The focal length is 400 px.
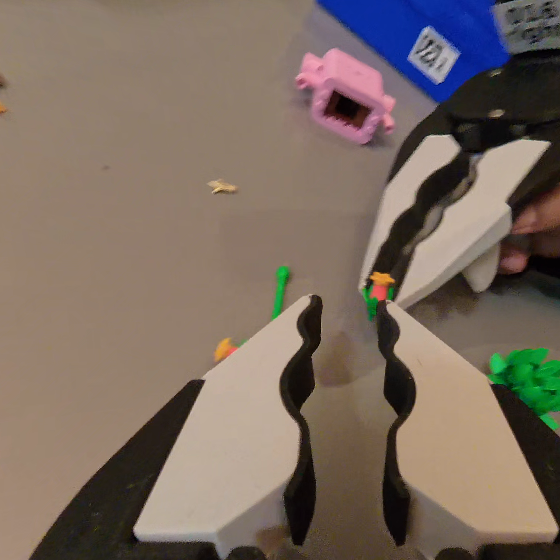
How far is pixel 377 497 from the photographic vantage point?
0.157 metres

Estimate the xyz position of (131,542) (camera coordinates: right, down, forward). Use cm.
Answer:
(-2.3, 4.1, 6.2)

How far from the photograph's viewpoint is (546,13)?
193 mm

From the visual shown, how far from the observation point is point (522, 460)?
6.4 centimetres

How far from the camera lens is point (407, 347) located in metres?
0.102

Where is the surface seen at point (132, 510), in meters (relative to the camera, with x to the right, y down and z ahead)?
(-0.024, 0.039, 0.067)

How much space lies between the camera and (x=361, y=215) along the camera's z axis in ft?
0.899

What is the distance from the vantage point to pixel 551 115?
181 millimetres

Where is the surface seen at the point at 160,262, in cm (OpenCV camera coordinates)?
(-5.1, -0.5, 20.1)

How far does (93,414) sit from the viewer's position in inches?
5.95

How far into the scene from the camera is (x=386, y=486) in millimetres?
73

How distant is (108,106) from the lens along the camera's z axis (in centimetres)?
25.5
